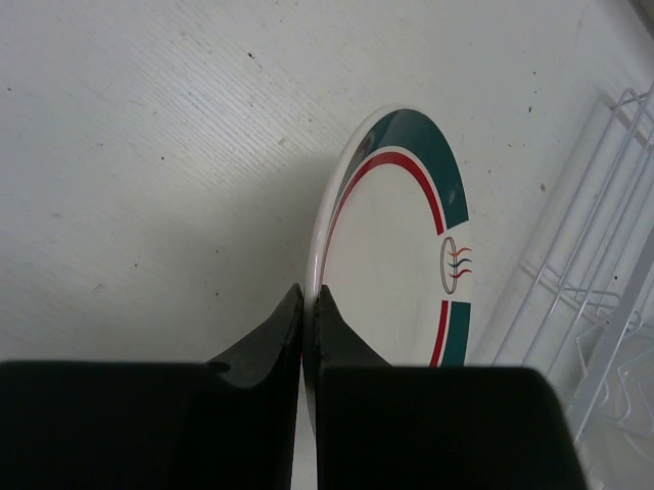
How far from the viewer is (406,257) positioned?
9.01 inches

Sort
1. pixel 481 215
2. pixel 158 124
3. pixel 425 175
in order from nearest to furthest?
pixel 425 175 → pixel 158 124 → pixel 481 215

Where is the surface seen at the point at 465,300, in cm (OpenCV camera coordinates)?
(9.2, 3.3, 26.6)

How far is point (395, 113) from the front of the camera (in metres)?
0.193

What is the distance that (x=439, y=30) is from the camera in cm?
32.2

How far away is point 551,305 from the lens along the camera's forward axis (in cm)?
38.5

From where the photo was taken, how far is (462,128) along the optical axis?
0.336m

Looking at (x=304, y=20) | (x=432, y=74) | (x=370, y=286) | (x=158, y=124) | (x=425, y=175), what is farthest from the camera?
(x=432, y=74)

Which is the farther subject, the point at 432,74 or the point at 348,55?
the point at 432,74

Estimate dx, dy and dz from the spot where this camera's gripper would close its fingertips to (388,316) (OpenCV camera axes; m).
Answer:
(0.039, 0.019, 0.065)

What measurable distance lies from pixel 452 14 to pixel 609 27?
0.192 meters

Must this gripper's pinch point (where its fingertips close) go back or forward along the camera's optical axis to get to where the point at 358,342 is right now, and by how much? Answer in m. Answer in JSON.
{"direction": "back", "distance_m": 0.057}

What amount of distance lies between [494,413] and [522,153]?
0.382 meters

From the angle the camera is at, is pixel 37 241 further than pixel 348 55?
No

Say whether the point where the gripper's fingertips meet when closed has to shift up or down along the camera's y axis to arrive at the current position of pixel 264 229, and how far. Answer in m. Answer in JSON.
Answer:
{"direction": "up", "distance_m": 0.032}

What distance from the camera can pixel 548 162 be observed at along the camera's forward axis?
1.227 feet

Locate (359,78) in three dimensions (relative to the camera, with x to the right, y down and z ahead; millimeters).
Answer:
(24, -130, 299)

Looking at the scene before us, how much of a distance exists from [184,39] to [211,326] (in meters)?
0.188

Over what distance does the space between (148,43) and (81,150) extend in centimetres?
7.9

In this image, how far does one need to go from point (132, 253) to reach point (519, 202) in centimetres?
32.3

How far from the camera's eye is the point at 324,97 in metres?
0.290

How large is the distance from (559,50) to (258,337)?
41.7 centimetres

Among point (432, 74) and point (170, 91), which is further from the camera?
point (432, 74)

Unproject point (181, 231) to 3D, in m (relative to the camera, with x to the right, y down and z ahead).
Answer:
(-0.095, -0.013, 0.260)

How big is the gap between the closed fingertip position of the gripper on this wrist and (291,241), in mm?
141

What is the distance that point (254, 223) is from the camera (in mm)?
277

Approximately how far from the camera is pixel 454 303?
258 millimetres
